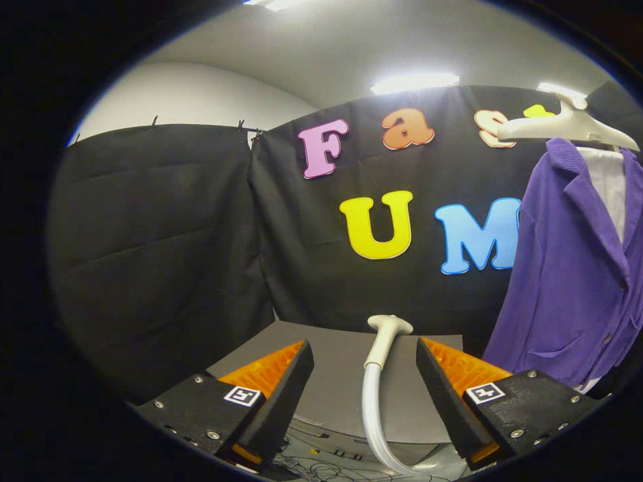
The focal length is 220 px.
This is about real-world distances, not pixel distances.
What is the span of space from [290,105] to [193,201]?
1990 mm

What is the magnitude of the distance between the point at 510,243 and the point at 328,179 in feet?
2.766

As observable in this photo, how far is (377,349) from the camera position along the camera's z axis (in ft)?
1.077

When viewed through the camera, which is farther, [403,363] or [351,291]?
[351,291]

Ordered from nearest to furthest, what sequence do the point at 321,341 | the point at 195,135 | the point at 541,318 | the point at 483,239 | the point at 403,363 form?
the point at 541,318 < the point at 403,363 < the point at 321,341 < the point at 483,239 < the point at 195,135

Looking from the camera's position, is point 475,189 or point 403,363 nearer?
point 403,363

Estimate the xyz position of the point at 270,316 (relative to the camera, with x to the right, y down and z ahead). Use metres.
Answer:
(-0.283, 0.447, 1.070)

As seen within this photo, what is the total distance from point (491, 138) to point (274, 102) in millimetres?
2124

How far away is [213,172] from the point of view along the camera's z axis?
3.138ft

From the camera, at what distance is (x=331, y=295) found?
1.008 metres

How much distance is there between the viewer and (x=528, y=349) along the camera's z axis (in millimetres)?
191

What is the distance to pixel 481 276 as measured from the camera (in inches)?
27.25

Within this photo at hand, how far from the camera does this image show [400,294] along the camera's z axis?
0.863 meters

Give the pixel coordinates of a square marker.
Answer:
(242,395)

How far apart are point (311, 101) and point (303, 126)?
84.44 inches

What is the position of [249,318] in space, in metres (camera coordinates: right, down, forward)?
(-0.376, 0.435, 0.997)

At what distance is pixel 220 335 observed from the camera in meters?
0.893

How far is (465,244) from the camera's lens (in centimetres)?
71.8
